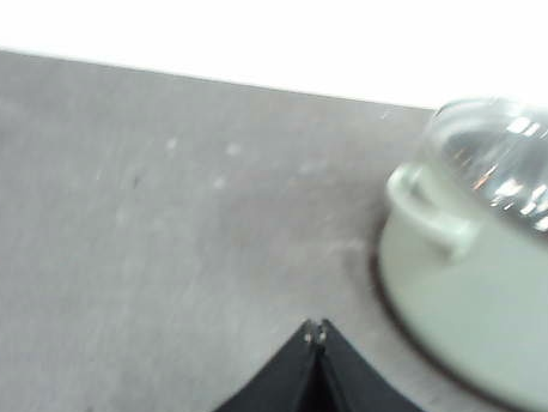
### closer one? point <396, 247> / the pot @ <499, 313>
the pot @ <499, 313>

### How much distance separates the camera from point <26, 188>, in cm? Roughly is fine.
49 cm

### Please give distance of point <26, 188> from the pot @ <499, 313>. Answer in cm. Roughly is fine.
40 cm

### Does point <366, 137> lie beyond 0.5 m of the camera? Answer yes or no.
yes

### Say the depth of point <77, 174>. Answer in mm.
520 mm

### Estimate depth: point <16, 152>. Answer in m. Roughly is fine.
0.53 m

